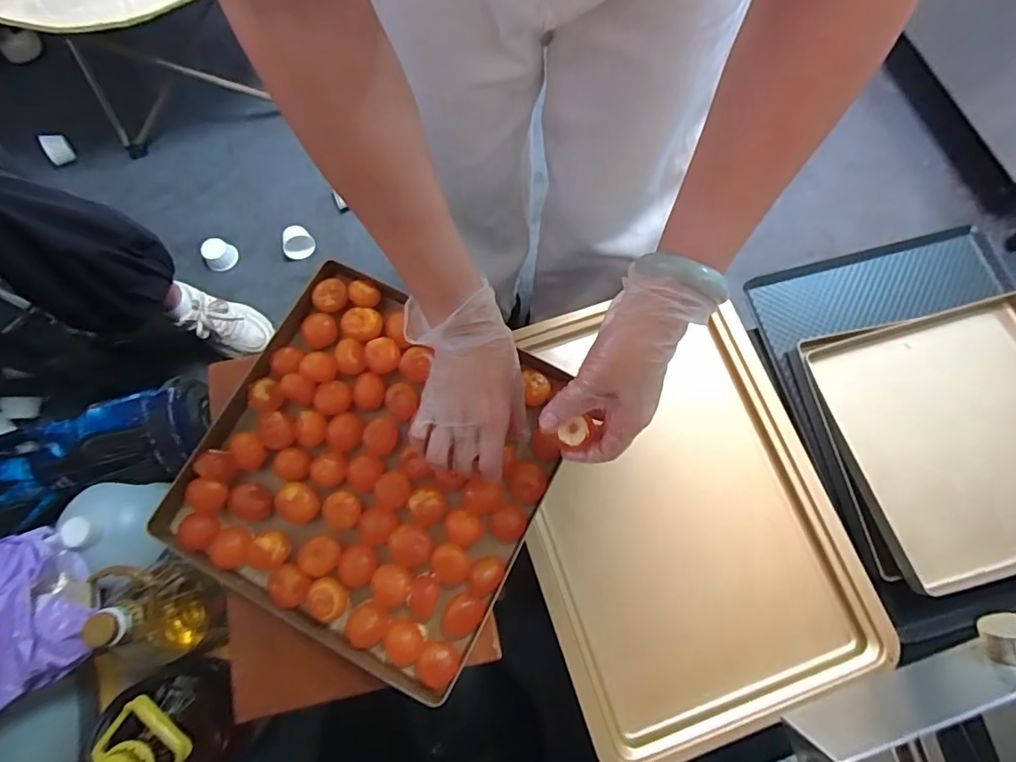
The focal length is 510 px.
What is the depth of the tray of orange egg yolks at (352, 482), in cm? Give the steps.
Edge pixels: (229, 398), (505, 582)
True span ≈ 28.7 cm
Span in pixels = √((505 - 229)² + (582 - 398)²) = 332 px
Depth = focal length × true span / span in pixels = 510 × 28.7 / 332 = 44.1 cm
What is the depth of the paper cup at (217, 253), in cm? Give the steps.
Edge pixels: (200, 255), (239, 255)
True span ≈ 8.7 cm
Span in pixels = 239 - 200 = 39 px
Depth = focal length × true span / span in pixels = 510 × 8.7 / 39 = 113.8 cm
